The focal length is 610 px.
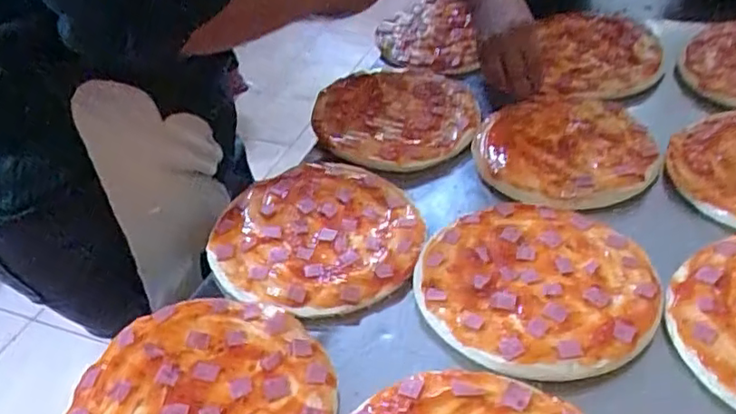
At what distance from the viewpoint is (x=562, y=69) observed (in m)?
0.830

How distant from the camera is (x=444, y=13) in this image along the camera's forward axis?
0.974 m

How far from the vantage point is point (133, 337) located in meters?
0.499

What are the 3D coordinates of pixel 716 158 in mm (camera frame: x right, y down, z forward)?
(369, -51, 650)

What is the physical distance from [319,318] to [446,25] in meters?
0.658

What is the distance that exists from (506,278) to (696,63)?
0.478 meters

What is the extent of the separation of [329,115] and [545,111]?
0.268 meters

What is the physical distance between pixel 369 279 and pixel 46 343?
137.9 centimetres

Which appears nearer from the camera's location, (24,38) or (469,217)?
(24,38)

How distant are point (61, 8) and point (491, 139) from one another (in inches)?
18.31

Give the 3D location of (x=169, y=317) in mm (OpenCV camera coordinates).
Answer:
(-168, 94, 521)

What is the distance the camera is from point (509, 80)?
73.0cm

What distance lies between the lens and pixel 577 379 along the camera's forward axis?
0.466m

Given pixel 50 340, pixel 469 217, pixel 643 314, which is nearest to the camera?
pixel 643 314

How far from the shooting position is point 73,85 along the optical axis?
0.534 m

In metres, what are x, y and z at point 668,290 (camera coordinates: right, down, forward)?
(0.254, 0.071, 0.520)

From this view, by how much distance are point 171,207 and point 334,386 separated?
0.282m

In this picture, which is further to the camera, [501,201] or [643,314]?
[501,201]

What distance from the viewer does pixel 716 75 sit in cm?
77.5

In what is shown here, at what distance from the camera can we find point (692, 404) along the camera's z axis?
448 mm

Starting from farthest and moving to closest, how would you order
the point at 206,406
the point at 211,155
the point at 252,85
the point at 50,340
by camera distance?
1. the point at 252,85
2. the point at 50,340
3. the point at 211,155
4. the point at 206,406

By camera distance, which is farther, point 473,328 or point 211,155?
point 211,155

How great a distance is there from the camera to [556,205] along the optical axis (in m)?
0.629
